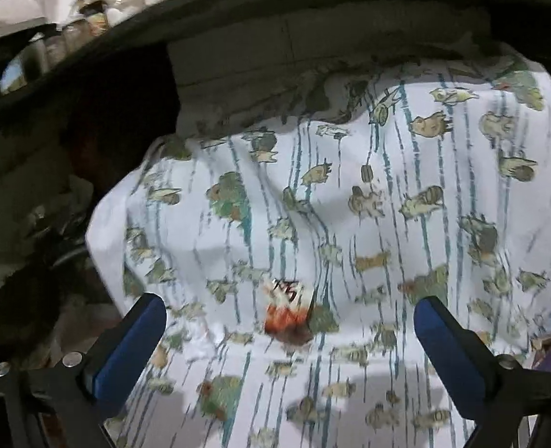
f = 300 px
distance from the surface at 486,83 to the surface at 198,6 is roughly 30.3 centimeters
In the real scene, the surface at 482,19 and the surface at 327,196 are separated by 50.4 centimeters, point to point.
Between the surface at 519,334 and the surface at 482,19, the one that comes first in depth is the surface at 519,334.
